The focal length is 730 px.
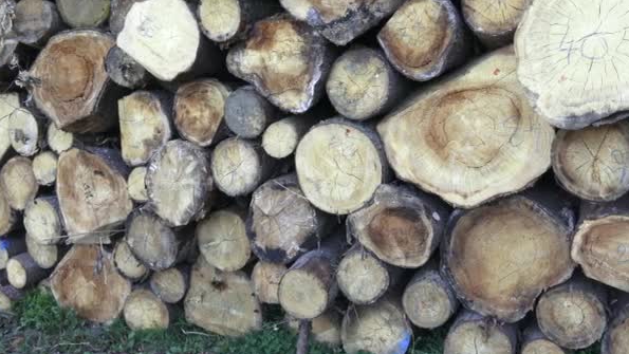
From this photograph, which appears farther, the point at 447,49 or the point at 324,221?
the point at 324,221

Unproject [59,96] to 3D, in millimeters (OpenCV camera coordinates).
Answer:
(-1292, -407, 3673)

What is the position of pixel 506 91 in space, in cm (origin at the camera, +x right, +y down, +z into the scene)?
(71, -32, 269)

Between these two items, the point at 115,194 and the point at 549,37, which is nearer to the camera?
the point at 549,37

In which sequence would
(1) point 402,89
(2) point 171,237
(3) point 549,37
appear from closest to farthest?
(3) point 549,37
(1) point 402,89
(2) point 171,237

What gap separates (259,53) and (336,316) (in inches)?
51.7

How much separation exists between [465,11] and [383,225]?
0.91m

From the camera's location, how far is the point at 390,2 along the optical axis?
9.37 ft

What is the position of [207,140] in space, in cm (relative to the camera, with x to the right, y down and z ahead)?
(-49, -17, 331)

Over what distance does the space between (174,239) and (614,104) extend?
6.94ft

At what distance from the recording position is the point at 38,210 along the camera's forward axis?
157 inches

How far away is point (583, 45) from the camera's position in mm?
2399

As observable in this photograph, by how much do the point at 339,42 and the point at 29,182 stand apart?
2.13 m

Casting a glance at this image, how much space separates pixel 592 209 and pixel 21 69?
2.94m

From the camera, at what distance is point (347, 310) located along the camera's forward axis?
3420 mm

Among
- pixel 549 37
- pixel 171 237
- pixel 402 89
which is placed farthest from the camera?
pixel 171 237

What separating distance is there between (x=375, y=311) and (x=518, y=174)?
99 centimetres

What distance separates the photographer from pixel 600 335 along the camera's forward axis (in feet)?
9.36

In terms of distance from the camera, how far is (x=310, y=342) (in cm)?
350

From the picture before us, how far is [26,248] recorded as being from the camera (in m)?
4.32

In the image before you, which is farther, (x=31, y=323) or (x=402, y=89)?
(x=31, y=323)

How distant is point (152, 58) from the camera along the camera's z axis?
128 inches

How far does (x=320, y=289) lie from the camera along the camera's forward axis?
124 inches
